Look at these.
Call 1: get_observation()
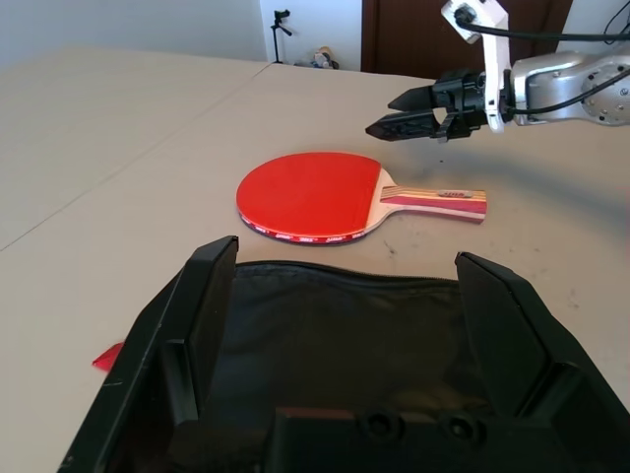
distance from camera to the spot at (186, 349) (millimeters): 79
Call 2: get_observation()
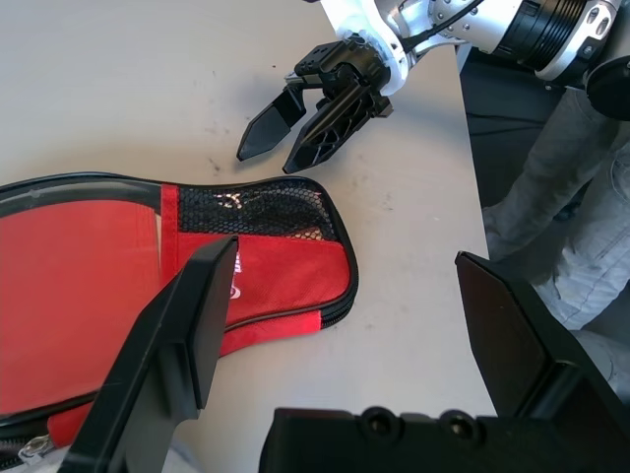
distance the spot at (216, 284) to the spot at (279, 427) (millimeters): 49
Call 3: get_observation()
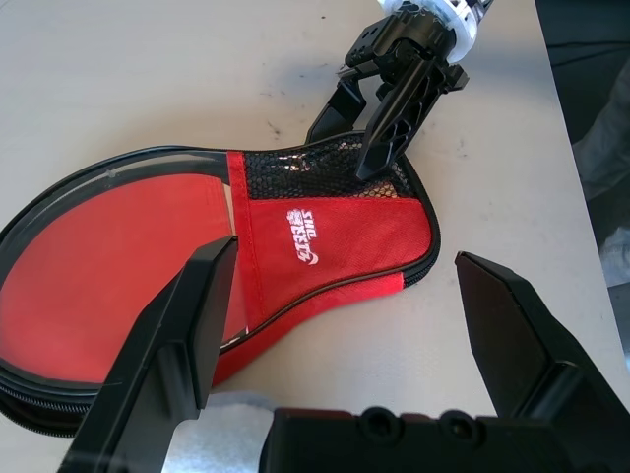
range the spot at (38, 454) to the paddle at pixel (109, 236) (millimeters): 130
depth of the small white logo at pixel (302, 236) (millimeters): 246
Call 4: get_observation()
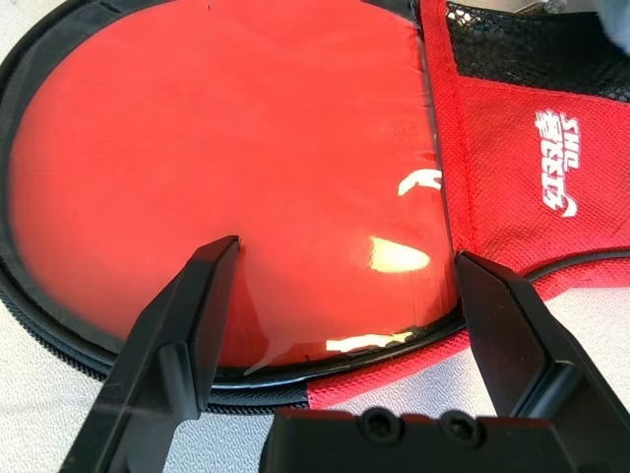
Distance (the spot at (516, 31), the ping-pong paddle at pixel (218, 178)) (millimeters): 135
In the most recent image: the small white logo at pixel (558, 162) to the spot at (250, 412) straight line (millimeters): 137
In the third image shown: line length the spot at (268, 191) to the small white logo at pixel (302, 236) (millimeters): 44
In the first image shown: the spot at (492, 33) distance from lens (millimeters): 328
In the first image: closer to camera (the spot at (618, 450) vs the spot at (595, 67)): spot at (618, 450)
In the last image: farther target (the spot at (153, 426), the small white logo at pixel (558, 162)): small white logo at pixel (558, 162)
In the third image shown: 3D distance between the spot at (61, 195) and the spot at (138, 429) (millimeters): 255
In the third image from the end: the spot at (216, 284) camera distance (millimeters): 101
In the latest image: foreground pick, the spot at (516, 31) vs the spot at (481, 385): spot at (481, 385)
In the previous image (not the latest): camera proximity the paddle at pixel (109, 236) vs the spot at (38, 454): spot at (38, 454)
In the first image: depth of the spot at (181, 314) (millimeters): 85
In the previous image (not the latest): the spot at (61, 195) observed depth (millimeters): 268
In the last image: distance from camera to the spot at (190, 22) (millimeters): 162
